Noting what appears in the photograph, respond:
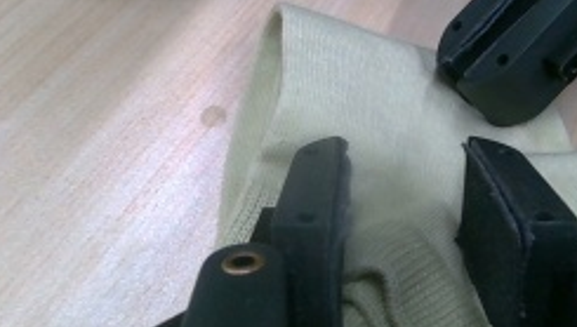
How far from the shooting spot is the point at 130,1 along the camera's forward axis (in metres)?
0.145

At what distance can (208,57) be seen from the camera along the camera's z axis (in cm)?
13.9

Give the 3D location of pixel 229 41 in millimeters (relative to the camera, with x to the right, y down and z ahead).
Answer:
(-16, -34, 143)

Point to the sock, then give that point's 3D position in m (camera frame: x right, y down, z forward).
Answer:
[375, 102], at (0.019, -0.013, 0.109)

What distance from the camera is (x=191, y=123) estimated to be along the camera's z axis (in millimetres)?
130

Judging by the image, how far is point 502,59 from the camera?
11.4cm

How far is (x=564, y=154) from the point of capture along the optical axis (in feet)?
0.408

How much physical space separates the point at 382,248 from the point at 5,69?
100 mm

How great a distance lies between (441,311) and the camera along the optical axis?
8.7cm

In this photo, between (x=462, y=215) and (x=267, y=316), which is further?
(x=462, y=215)

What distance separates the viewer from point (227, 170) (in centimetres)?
11.9

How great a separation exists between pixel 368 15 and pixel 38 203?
101mm

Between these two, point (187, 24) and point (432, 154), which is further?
point (187, 24)

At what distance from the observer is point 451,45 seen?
0.409 feet

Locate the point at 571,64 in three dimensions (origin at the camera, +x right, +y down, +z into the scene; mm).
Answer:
(67, -23, 113)

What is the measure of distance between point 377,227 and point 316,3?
0.084 meters

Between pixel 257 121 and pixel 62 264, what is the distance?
5.0cm

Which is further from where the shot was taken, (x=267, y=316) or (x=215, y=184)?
(x=215, y=184)
